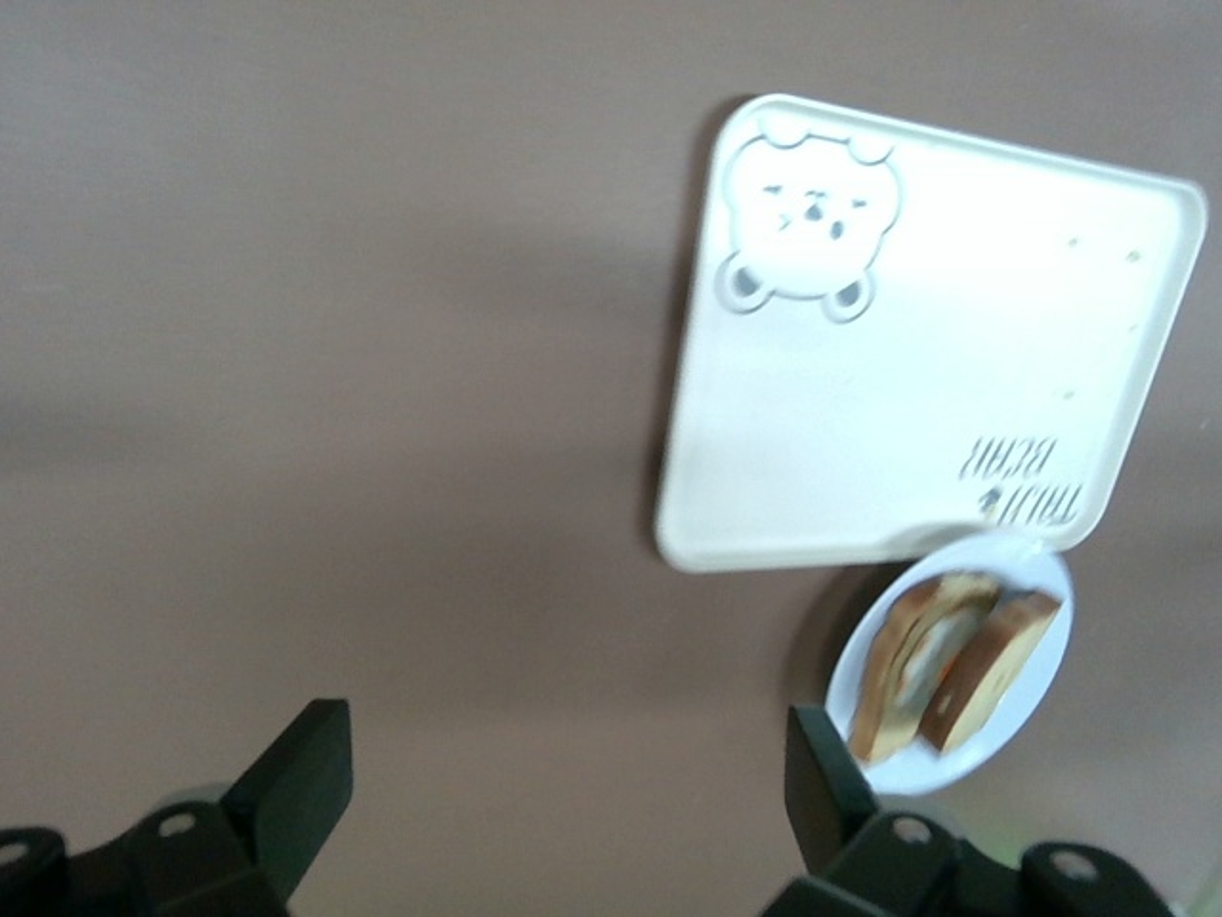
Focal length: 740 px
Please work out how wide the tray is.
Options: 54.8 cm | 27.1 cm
27.1 cm
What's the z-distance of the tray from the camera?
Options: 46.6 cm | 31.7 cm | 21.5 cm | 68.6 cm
46.6 cm
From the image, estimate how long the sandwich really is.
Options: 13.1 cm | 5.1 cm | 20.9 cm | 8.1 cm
13.1 cm
